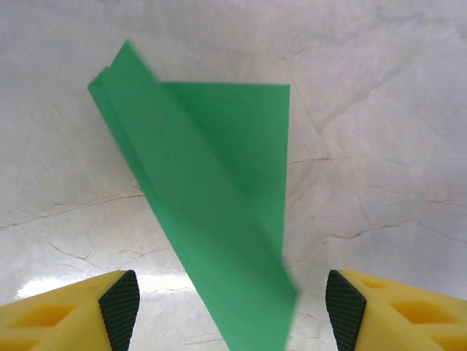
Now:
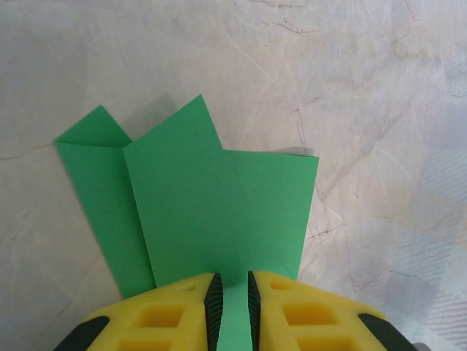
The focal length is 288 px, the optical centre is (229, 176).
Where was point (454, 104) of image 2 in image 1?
out of view
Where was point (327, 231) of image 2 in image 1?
[327, 159]
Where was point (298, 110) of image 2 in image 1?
[285, 58]
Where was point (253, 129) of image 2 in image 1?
[250, 69]
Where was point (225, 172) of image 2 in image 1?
[230, 94]
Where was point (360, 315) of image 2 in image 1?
on the gripper
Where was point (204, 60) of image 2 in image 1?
[213, 25]
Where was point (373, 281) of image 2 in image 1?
[394, 225]
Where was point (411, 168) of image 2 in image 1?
[426, 120]
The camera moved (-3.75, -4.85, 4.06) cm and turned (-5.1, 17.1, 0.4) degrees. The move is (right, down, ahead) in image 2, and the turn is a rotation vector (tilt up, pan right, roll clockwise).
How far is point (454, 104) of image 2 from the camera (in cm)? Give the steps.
Match in image 1: out of view, so can't triangulate
Depth ≈ 17.6 cm
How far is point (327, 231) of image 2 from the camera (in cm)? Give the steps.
Match in image 1: (327, 159)
Lens distortion: small
With the camera's turn undone = (327, 159) rotated by (5.1, -17.1, -0.4) degrees = (238, 134)
Parallax in y = 134 - 231 = -97 px
Pixels from centre = 134 - 176 = -42 px
Depth = (focal length × move down - pixels from centre × move ahead) / parallax = (288 × (-4.85) - (-42) × 4.06) / (-97) = (-1396.8 - (-170.52)) / (-97) = -1226.28 / (-97) = 12.6 cm
